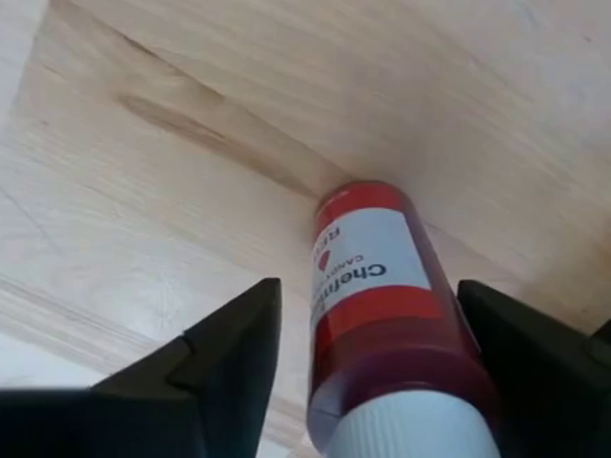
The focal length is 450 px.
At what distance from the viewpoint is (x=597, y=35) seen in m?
0.118

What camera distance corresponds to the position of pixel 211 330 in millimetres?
77

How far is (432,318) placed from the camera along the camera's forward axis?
7.5 centimetres

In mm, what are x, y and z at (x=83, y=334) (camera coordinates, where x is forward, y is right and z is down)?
(172, -82, 39)

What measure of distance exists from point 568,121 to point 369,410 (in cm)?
11.2

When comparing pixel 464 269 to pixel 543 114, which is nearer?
pixel 543 114

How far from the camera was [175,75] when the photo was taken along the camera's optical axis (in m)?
0.127

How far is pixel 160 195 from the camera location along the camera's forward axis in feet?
0.474

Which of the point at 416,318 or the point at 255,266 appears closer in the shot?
the point at 416,318

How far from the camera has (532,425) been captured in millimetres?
72

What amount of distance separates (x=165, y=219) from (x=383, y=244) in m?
0.080

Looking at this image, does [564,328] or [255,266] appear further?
[255,266]

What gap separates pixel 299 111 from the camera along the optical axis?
0.130 metres

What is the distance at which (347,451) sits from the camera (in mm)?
61

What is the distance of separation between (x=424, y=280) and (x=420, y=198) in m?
0.060

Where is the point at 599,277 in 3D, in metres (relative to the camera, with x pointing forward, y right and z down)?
(0.154, 0.104, 0.017)

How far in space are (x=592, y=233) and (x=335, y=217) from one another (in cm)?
9.3
